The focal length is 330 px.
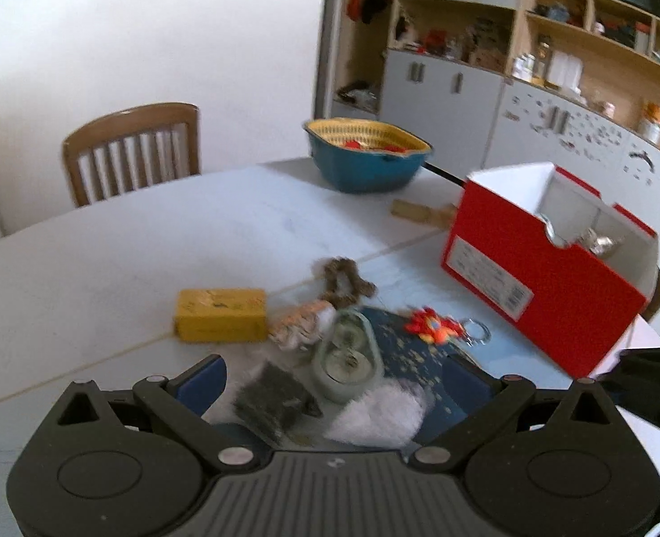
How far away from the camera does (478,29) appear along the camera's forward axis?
1.804 meters

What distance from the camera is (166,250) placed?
338mm

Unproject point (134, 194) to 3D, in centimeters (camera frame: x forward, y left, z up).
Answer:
(43.3, 29.3, 11.3)

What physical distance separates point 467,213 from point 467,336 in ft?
0.388

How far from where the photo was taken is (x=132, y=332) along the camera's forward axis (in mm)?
247

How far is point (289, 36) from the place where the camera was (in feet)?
3.361

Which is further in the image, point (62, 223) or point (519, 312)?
point (62, 223)

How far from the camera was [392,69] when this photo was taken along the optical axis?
7.245 feet

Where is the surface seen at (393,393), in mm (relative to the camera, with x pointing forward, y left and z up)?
(201, -40, -80)

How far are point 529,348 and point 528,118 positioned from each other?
1.874 m

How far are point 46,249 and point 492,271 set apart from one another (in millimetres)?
525

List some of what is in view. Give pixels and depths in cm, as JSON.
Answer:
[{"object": "red box", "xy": [544, 287], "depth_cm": 25.6}]

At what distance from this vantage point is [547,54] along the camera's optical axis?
147.4 cm

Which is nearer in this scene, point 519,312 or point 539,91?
point 519,312

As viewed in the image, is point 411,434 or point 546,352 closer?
point 411,434

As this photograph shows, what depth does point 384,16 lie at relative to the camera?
2342 mm

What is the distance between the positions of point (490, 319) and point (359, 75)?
3152mm

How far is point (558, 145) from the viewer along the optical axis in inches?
57.84
